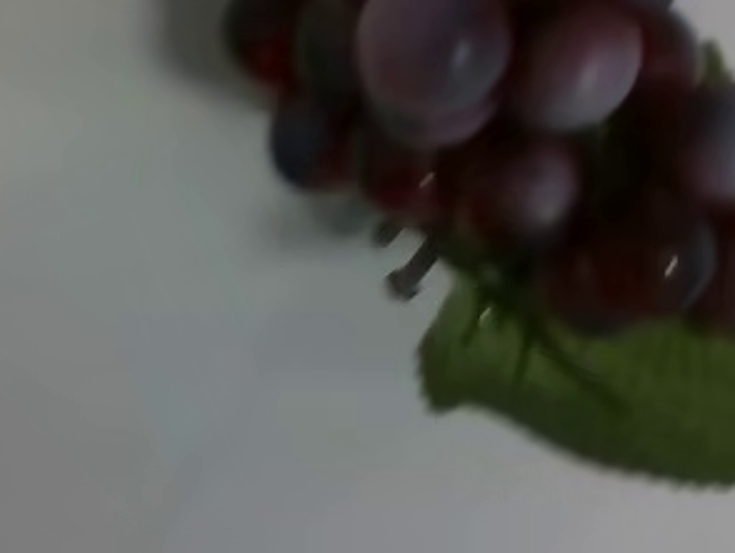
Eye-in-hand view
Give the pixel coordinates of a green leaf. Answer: 678,376
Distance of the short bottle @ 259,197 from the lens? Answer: not found
